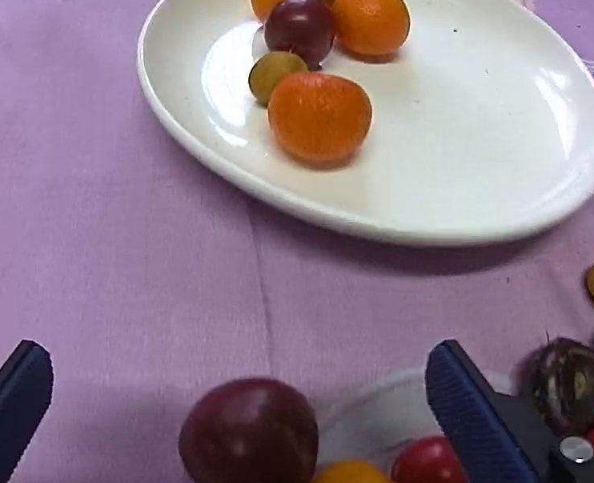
Can you tell if pixel (426, 255) is closer to the camera than pixel (415, 401)? (yes/no)
No.
Please determine whether pixel (434, 464) is closer to the camera than pixel (413, 126). (yes/no)
Yes.
Depth of pixel (88, 145) from the viewer? In m, please. Roughly is fine.
0.22
In three-dimensional space, how far apart are pixel (426, 255) and pixel (435, 44)? In m, please. Roughly is fine.
0.16
From the camera, how far is pixel (38, 48)? In m, please. Roughly is fine.
0.26
Estimate the distance from the camera to pixel (435, 44). In m, please. Roughly is fine.
0.29
